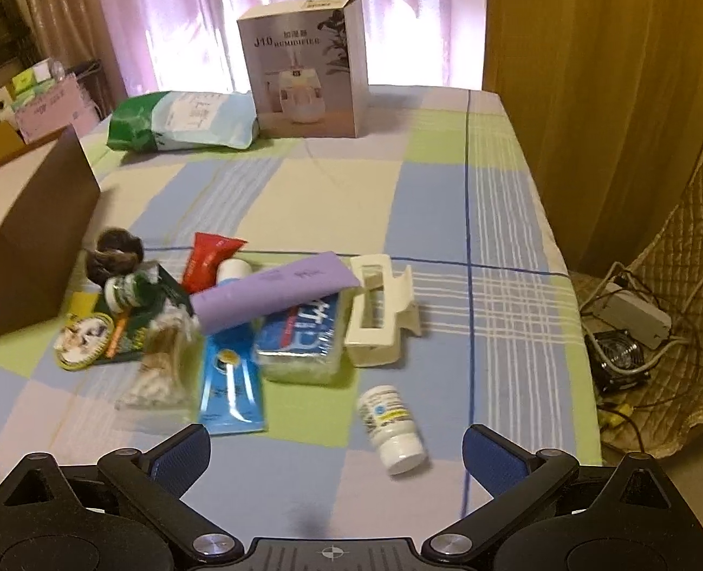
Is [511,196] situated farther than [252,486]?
Yes

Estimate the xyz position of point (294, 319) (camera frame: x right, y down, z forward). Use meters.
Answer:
(-0.038, 0.022, 0.269)

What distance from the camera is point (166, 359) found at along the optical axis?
258 mm

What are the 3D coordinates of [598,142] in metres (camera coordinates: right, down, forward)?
(0.482, -0.293, 0.652)

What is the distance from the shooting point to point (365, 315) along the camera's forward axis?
274mm

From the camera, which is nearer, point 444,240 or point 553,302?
point 553,302

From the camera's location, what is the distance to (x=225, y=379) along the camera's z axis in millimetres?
261

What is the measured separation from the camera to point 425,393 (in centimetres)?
25.9

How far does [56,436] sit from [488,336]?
1.131 feet

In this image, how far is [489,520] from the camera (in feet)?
0.197

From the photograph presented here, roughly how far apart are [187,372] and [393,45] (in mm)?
1434

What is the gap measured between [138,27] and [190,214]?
5.012ft

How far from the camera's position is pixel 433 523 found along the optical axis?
198 millimetres

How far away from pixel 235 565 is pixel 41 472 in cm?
5.2

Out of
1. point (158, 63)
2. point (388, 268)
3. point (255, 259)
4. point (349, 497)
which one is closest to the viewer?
point (349, 497)

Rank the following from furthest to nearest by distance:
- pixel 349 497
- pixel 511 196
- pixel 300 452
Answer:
1. pixel 511 196
2. pixel 300 452
3. pixel 349 497

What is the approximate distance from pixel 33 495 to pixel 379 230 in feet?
1.139

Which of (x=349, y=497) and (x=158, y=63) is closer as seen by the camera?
(x=349, y=497)

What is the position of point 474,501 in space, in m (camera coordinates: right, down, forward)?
(0.074, 0.124, 0.204)

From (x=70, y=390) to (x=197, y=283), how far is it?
0.145m

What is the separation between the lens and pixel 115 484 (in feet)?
0.214

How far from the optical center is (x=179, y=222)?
1.360 ft

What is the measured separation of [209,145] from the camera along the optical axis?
52.7 cm
